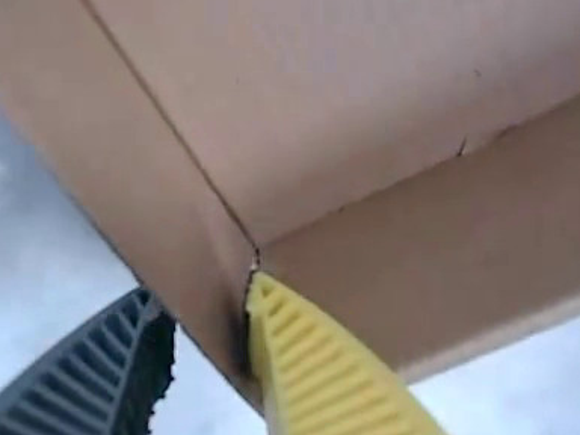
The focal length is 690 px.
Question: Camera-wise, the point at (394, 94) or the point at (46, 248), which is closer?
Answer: point at (394, 94)

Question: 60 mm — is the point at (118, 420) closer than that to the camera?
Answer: No

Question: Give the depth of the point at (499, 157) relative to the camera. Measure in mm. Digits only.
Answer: 142

